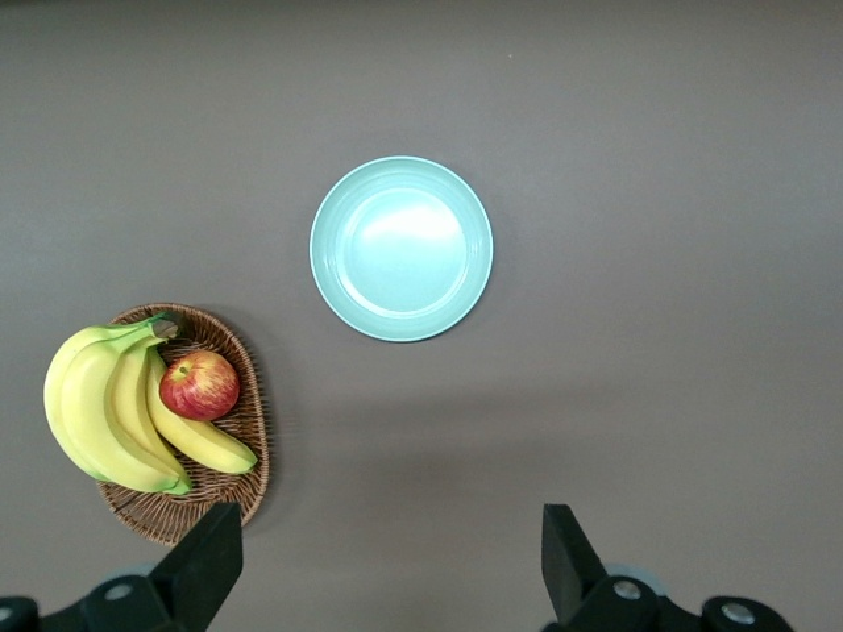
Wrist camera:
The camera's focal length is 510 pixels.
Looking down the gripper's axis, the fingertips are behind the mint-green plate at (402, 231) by forty-one centimetres.
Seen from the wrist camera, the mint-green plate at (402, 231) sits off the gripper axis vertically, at thirteen centimetres up.
